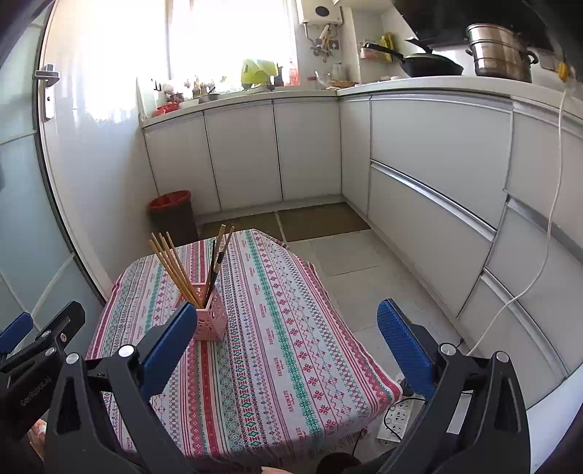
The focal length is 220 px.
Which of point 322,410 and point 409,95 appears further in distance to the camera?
point 409,95

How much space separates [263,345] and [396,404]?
0.400 meters

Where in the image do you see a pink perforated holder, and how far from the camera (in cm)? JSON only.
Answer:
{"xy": [210, 314], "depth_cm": 37.0}

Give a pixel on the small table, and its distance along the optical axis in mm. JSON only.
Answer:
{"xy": [291, 349], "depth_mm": 382}

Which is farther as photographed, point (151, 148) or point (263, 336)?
point (151, 148)

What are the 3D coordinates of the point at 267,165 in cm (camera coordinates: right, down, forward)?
(-12.4, -45.4, 129.8)

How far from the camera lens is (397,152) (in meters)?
0.756

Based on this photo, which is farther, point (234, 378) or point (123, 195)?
point (123, 195)

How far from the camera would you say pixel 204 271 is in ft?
1.976

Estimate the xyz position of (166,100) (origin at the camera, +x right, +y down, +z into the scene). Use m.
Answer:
(-0.974, -1.123, 1.347)

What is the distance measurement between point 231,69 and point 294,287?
5.875ft

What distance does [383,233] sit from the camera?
1.045 meters

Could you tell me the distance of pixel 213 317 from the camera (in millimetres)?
382

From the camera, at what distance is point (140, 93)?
2.937ft

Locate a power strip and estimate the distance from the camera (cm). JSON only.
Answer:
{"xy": [395, 419], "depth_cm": 38.1}

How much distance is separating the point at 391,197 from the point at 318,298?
0.629m

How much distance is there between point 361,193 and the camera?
1.169 m

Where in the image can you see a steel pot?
[499, 53]

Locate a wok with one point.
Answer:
[430, 65]

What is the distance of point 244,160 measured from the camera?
126.0 centimetres

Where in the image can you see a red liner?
(165, 201)

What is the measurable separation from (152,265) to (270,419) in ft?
1.961

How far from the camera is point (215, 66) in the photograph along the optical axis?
1.348 meters
